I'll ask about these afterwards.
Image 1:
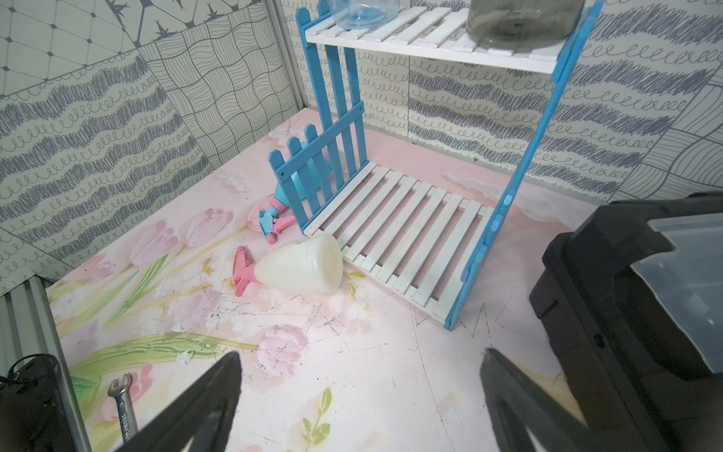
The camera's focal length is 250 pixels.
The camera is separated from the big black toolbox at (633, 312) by 7.8 in.
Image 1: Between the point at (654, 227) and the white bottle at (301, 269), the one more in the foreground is the point at (654, 227).
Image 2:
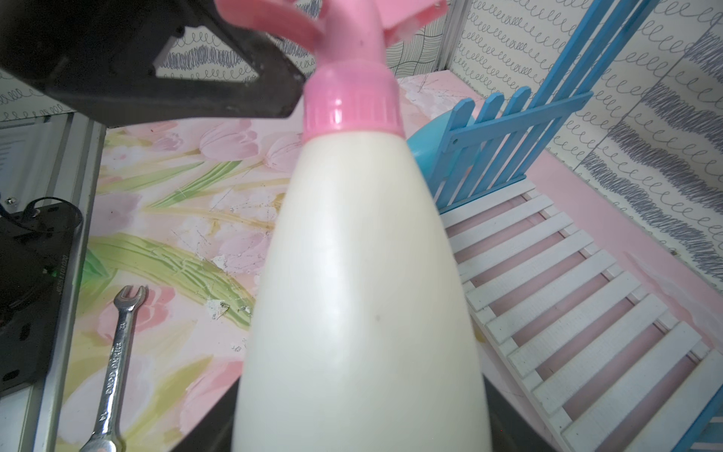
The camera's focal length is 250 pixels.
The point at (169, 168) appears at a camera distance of 14.6 in.
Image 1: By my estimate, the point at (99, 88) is 18.6 in from the camera.
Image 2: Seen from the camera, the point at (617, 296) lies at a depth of 11.4 in.
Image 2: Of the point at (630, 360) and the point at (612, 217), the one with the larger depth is the point at (612, 217).
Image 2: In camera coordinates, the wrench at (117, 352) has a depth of 9.2 in.
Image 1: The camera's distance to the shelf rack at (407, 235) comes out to 16.7 in.
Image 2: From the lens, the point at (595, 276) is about 12.2 in away.
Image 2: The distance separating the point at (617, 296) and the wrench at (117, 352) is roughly 20.7 in.
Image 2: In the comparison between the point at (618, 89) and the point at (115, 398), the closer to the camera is the point at (115, 398).
